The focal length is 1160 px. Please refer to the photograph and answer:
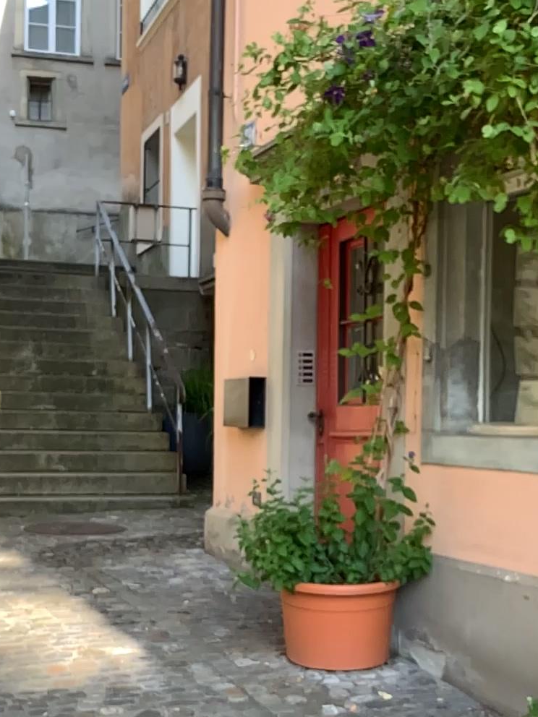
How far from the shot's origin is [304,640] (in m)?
4.56

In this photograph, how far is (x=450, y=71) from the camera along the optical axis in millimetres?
3414

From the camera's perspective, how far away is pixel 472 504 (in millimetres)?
4457

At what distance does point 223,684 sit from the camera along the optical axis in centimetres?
434

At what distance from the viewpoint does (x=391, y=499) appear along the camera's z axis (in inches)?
181

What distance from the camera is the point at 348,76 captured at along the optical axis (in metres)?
4.43

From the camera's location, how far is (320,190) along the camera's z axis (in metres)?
4.65

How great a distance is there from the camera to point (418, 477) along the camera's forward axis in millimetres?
4851
